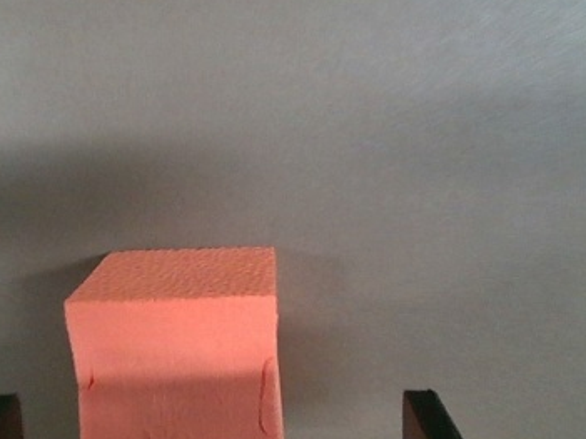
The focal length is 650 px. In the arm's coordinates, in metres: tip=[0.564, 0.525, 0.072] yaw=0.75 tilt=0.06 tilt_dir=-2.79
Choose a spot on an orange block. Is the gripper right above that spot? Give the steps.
Orange block: at (181, 406)
Spot straight below the gripper: (220, 373)
Offset right in the image ≈ -0.011 m
Offset up in the image ≈ -0.009 m
Image right, in the arm's axes = (cos(yaw), sin(yaw)) = (cos(0.75), sin(0.75)) = (0.732, 0.682)
Image up, in the arm's axes = (-sin(yaw), cos(yaw)) = (-0.682, 0.732)
Move = offset right × image right + offset up × image up = -0.011 × (0.732, 0.682) + (-0.009) × (-0.682, 0.732) = (-0.002, -0.014) m
Target = tip + move = (0.564, 0.525) + (-0.002, -0.014) = (0.562, 0.511) m
Length of the move = √((-0.002)² + (-0.014)²) = 0.014 m
Lined up (within 0.02 m)? 0.014 < 0.02, so yes
